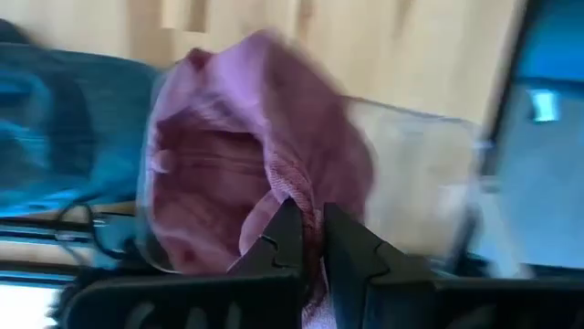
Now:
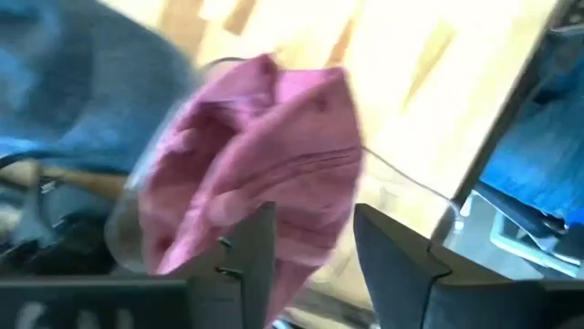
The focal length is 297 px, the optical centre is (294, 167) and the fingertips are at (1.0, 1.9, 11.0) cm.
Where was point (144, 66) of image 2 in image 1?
[131, 94]
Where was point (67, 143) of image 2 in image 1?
[97, 183]
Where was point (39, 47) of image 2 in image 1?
[39, 113]
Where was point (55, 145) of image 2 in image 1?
[88, 188]
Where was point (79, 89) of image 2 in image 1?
[84, 135]
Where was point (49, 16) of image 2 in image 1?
[38, 85]
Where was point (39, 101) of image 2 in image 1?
[58, 157]
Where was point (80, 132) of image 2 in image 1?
[103, 170]
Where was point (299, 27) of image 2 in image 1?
out of view
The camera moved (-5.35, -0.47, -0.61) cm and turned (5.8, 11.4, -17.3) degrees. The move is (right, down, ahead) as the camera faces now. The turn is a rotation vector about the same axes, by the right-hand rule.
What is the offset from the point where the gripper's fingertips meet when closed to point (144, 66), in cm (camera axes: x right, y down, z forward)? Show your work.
Same point in image 1: (131, 94)
Lens distortion: small
Corrected for the turn = (131, 94) rotated by (-5.8, -11.4, 17.3) degrees = (81, 59)
Disparity in x = 81 - 144 = -63 px
Pixels from centre = 81 - 294 = -213 px
Depth = (focal length * move right - pixels from centre * move ahead) / disparity = (297 * (-5.35) - (-213) * (-0.61)) / (-63) = (-1588.95 - 129.93) / (-63) = -1718.88 / (-63) = 27.3 cm
Right of the camera: about -13.9 cm
Down from the camera: about -9.4 cm
Offset = (right, down, depth) - fingertips = (-13.9, -9.4, 27.3) - (1.0, 1.9, 11.0) = (-14.9, -11.3, 16.3) cm
Is that point where the fingertips would close? no
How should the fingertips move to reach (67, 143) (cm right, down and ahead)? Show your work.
Same point in image 1: (97, 183)
Lens distortion: small
Corrected for the turn = (97, 183) rotated by (-5.8, -11.4, 17.3) degrees = (-1, 138)
Disparity in x = -1 - 67 = -68 px
Pixels from centre = -1 - 294 = -295 px
Depth = (focal length * move right - pixels from centre * move ahead) / disparity = (297 * (-5.35) - (-295) * (-0.61)) / (-68) = (-1588.95 - 179.95) / (-68) = -1768.9 / (-68) = 26.0 cm
Right of the camera: about -20.2 cm
Down from the camera: about -2.1 cm
Offset = (right, down, depth) - fingertips = (-20.2, -2.1, 26.0) - (1.0, 1.9, 11.0) = (-21.2, -4.0, 15.0) cm
Is that point where the fingertips would close? no
